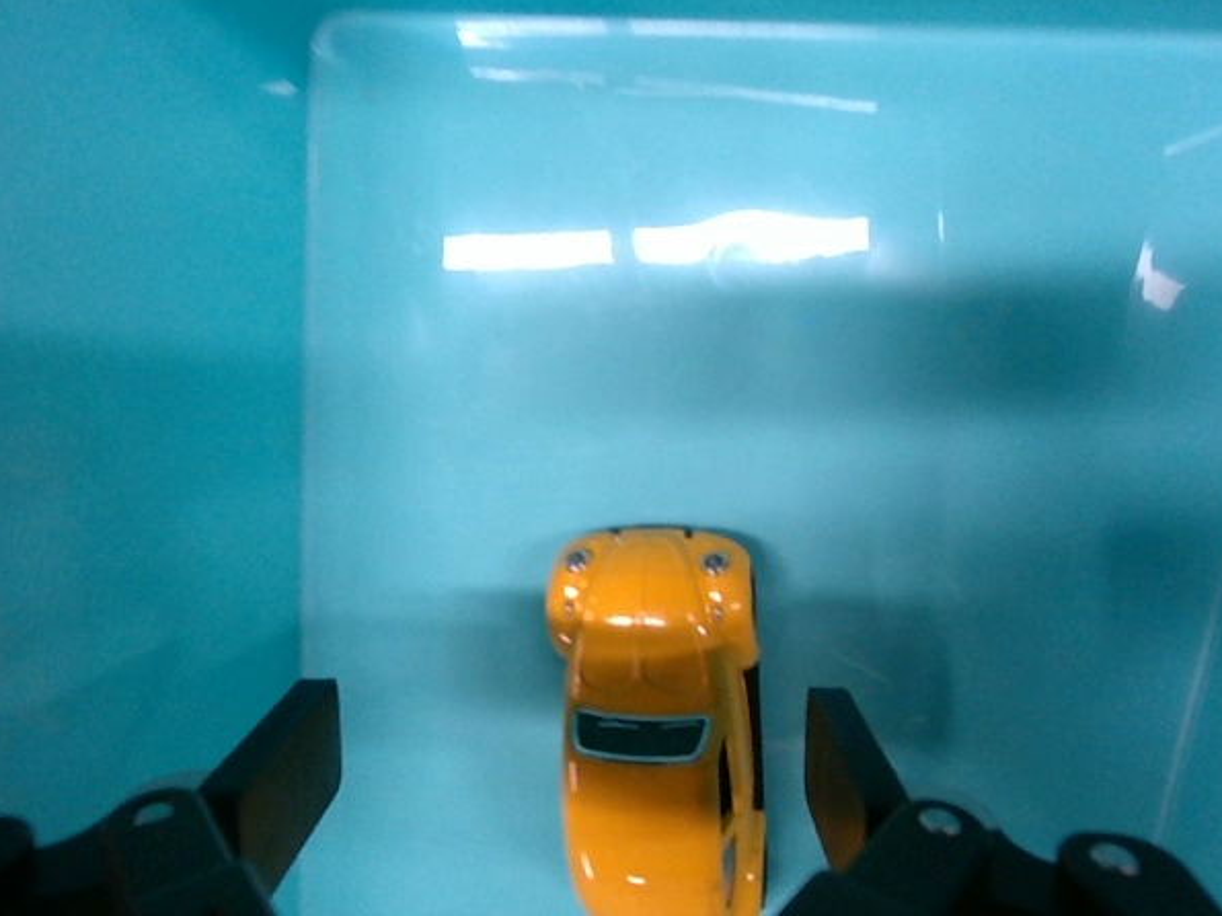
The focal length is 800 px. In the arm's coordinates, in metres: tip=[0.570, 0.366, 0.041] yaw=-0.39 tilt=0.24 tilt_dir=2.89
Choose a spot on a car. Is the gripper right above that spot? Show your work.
Car: at (656, 754)
Going straight down, the gripper lands at: (591, 705)
Offset right in the picture ≈ 0.016 m
Offset up in the picture ≈ -0.010 m
Picture right, in the arm's axes = (cos(yaw), sin(yaw)) = (cos(-0.39), sin(-0.39)) = (0.925, -0.380)
Picture up, in the arm's axes = (-sin(yaw), cos(yaw)) = (0.380, 0.925)
Move = offset right × picture right + offset up × picture up = 0.016 × (0.925, -0.380) + (-0.010) × (0.380, 0.925) = (0.011, -0.015) m
Target = tip + move = (0.570, 0.366) + (0.011, -0.015) = (0.581, 0.351) m
Length of the move = √(0.011² + (-0.015)²) = 0.019 m
Lined up (within 0.02 m)? 0.019 < 0.02, so yes
